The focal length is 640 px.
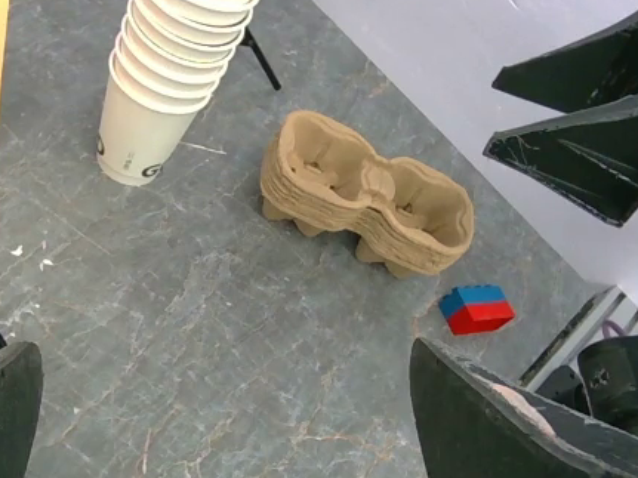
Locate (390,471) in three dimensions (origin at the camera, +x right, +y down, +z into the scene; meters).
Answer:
(0.059, 0.197, 0.544)

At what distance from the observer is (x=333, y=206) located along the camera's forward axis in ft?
1.952

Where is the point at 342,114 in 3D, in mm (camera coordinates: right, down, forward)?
(26, -155, 824)

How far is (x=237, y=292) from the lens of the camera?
575 millimetres

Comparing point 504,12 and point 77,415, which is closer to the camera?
point 77,415

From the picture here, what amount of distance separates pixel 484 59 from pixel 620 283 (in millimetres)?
339

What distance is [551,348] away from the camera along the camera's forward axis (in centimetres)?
75.0

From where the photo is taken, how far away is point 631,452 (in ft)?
0.289

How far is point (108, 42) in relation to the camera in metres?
0.689

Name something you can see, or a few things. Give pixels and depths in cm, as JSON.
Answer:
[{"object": "red-and-blue block", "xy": [477, 310], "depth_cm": 67.1}, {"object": "brown pulp cup carrier", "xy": [370, 199], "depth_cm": 61.9}]

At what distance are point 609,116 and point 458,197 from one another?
1.107 feet

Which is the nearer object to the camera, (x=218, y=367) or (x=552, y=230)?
(x=218, y=367)

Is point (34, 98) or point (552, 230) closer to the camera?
point (34, 98)

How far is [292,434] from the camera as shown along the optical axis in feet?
1.694

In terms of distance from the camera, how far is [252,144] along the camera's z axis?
0.706 m

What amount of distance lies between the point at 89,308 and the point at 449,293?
1.286 ft

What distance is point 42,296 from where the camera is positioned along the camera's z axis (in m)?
0.476

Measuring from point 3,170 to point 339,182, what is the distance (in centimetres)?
31.9
